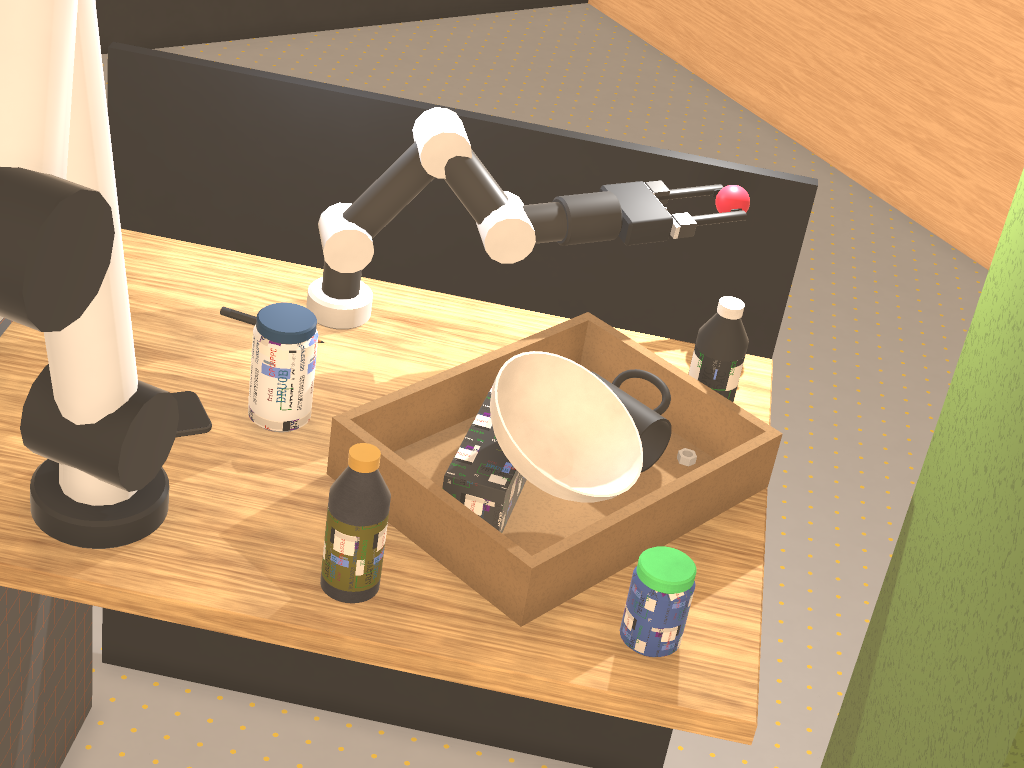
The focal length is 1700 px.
Q: camera to pixel 118,60 longer than camera to the bowl at pixel 564,428? Write 1 for yes and 0 for no.
A: 1
Q: Q: distance between the bowl at pixel 564,428 and the bottle at pixel 721,349? Tell me briefly.
A: Straight line: 0.8 ft.
Q: Find the real distance, not the image one, between the nut at pixel 686,457 and pixel 436,273. Tell me briefly.
A: They're about 1.7 ft apart.
Q: How far does the camera sit from the nut at pixel 686,457? Tell me briefly.
A: I'd estimate 6.3 ft.
Q: Distance from camera: which is greater, pixel 1014,14 or pixel 445,469? Tell me briefly.
A: Pixel 1014,14, I'd say.
